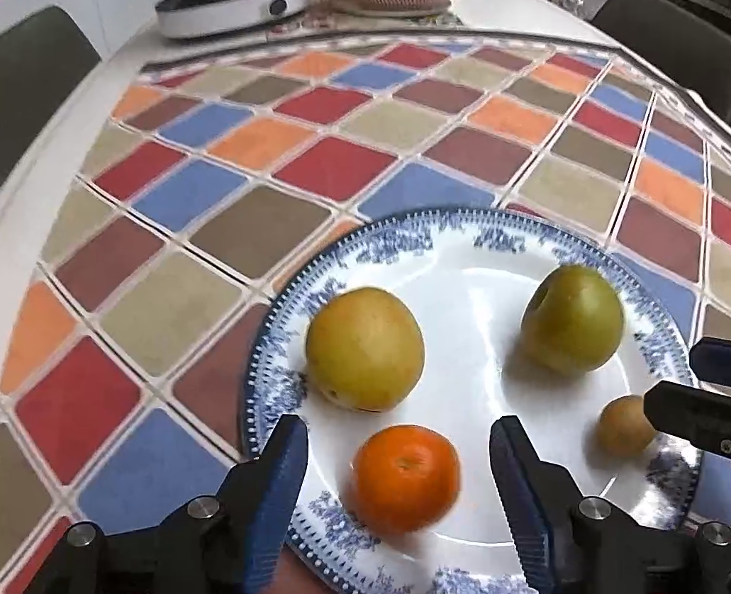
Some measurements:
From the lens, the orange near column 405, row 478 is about 135 mm away.
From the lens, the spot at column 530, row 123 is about 344 mm away.
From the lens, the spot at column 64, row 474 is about 164 mm away.
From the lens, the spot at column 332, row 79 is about 399 mm away.
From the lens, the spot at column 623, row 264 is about 239 mm away.
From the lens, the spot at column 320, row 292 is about 215 mm away.
